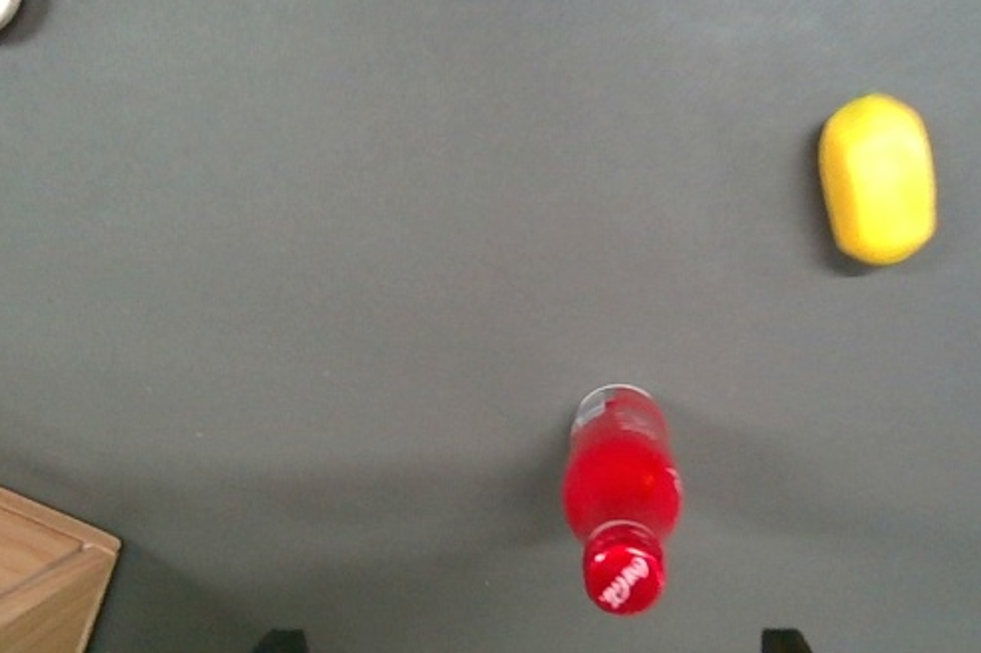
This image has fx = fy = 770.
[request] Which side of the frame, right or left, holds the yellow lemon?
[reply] right
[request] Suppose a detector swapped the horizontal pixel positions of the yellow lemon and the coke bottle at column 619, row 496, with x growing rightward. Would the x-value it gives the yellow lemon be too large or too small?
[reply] too small
